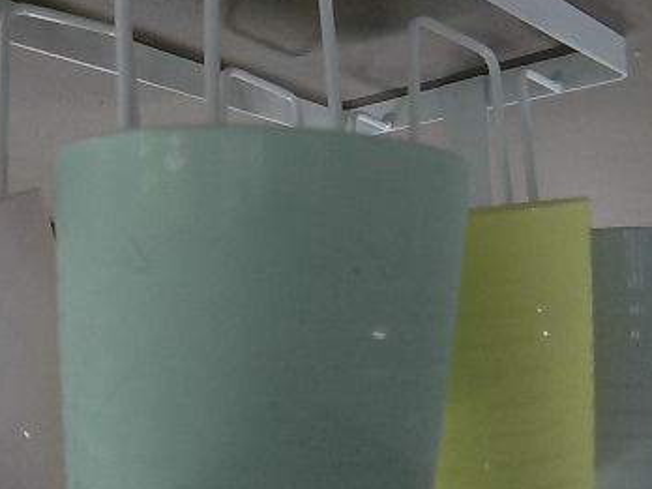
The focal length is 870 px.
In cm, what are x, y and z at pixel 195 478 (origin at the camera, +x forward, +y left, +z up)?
(12.5, 1.9, -3.3)

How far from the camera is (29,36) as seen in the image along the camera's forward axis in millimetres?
271

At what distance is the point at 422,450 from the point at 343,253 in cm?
3.5

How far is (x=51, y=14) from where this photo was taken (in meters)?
0.25

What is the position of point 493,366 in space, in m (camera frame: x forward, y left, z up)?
(0.190, -0.035, -0.025)

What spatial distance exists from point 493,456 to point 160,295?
9.6 cm

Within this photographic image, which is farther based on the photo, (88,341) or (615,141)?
(615,141)

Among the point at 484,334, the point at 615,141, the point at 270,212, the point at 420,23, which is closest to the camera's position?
the point at 270,212

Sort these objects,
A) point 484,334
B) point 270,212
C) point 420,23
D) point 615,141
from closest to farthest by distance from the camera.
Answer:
point 270,212 → point 484,334 → point 420,23 → point 615,141

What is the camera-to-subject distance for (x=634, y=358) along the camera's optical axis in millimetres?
240

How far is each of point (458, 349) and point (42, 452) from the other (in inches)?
4.00

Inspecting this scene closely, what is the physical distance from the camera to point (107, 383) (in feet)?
0.43

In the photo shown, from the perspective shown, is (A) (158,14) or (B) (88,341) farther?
(A) (158,14)

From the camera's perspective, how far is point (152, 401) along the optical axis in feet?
0.42

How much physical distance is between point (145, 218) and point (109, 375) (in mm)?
25

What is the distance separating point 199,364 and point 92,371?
0.79 inches

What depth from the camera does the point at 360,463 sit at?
5.10 inches

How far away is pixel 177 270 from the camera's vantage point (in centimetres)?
12.6

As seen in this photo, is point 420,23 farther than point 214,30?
Yes

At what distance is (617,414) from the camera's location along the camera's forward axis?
0.789 feet

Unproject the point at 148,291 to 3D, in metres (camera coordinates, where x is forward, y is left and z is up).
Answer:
(0.127, 0.026, -0.007)

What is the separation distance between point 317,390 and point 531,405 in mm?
82

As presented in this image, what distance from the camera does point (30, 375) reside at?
208 mm
